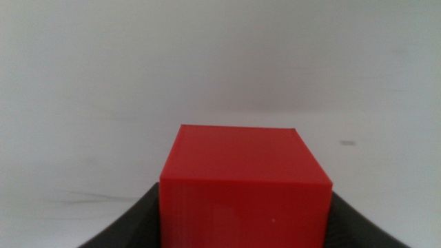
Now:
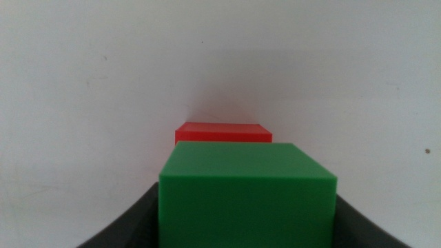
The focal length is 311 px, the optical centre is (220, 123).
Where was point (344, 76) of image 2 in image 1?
[250, 62]
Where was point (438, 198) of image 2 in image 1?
[357, 190]
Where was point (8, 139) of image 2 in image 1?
out of view
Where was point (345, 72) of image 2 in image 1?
[251, 57]
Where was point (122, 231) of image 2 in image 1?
on the gripper
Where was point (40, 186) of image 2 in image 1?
out of view
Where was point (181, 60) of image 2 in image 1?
[68, 49]
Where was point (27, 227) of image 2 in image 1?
out of view
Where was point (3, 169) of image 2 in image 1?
out of view
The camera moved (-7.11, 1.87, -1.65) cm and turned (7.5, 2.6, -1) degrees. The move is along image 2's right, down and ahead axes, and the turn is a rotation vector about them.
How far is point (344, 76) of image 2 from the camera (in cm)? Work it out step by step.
Same point in image 1: (250, 62)
Lens distortion: small
With the camera's turn undone = (250, 62) rotated by (-7.5, -2.6, 1) degrees = (236, 104)
Disparity in x = 236 − 344 = -108 px
Pixels from centre = 236 − 220 = 16 px
Depth = (focal length × move right − pixels from centre × move ahead) / disparity = (311 × (-7.11) − 16 × (-1.65)) / (-108) = (-2211.21 − (-26.4)) / (-108) = -2184.81 / (-108) = 20.2 cm
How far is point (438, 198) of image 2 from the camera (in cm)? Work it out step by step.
Same point in image 1: (357, 190)
Lens distortion: small
With the camera's turn undone = (357, 190) rotated by (-7.5, -2.6, 1) degrees = (344, 235)
Disparity in x = 344 − 438 = -94 px
Pixels from centre = 344 − 220 = 124 px
Depth = (focal length × move right − pixels from centre × move ahead) / disparity = (311 × (-7.11) − 124 × (-1.65)) / (-94) = (-2211.21 − (-204.6)) / (-94) = -2006.61 / (-94) = 21.3 cm
